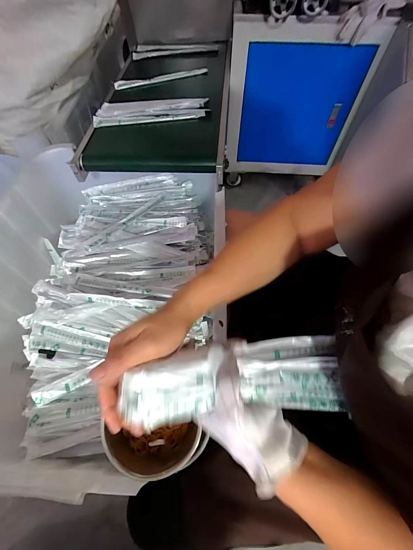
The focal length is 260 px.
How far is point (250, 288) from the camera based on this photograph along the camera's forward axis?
32.0cm

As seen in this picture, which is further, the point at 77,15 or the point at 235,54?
the point at 235,54

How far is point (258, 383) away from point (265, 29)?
922 millimetres

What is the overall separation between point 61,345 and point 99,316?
0.264 feet

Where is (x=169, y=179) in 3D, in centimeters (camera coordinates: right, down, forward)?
(-10.6, -27.2, 73.9)

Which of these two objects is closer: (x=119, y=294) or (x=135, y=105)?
(x=119, y=294)

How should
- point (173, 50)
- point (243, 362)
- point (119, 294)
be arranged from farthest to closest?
1. point (173, 50)
2. point (119, 294)
3. point (243, 362)

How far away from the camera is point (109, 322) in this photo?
0.48 m

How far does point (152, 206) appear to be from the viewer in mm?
696

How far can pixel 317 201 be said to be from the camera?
0.29 m

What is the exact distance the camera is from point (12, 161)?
0.79 m

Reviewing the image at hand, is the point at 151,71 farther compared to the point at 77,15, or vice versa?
the point at 151,71

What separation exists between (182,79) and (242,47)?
19.1cm

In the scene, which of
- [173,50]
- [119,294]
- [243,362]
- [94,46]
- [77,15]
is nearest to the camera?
[243,362]

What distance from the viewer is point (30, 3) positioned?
0.56 meters

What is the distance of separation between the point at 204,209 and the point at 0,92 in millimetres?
589

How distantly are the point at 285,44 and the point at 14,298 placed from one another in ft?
3.36

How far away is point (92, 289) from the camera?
509 millimetres

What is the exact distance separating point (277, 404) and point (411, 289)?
0.16m

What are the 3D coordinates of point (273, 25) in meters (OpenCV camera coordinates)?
(0.183, -0.680, 0.708)

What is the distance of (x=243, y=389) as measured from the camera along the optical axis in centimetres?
24.6

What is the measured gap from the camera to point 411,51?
66.6 cm

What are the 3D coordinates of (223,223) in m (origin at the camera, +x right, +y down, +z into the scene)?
(0.037, -0.111, 0.564)
